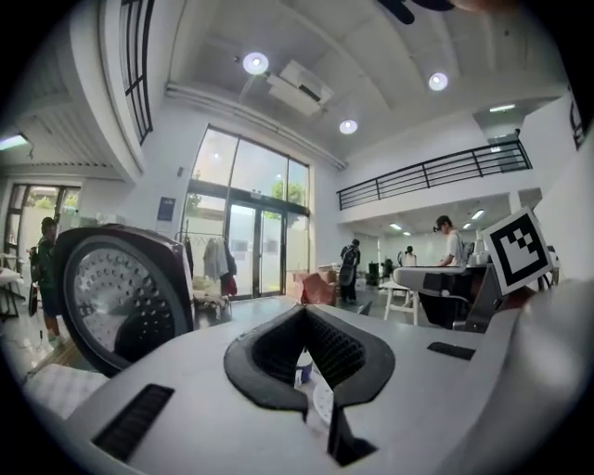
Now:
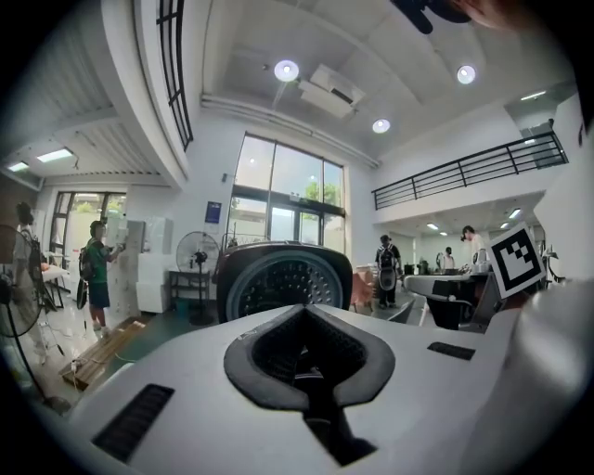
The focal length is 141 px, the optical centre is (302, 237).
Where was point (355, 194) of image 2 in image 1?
[320, 194]
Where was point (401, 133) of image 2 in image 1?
[368, 135]
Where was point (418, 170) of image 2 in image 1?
[383, 171]
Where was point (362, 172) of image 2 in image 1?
[327, 172]
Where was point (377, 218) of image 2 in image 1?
[341, 218]
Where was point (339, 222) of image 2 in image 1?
[303, 221]
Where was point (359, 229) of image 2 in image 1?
[323, 229]
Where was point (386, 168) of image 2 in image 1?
[352, 169]
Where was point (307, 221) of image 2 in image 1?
[271, 220]
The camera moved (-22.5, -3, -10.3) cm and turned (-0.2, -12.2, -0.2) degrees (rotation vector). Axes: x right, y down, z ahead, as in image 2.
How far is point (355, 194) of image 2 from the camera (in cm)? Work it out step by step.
Match in image 1: (320, 194)
Lens distortion: small
With the camera's turn undone = (320, 194) rotated by (0.2, 12.2, 0.2) degrees = (352, 191)
Disparity in x = 352 - 355 = -3 px, too small to triangulate
Depth ≈ 457.5 cm
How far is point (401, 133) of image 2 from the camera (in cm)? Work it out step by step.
Match in image 1: (368, 135)
Lens distortion: too large to triangulate
Depth ≈ 364.3 cm
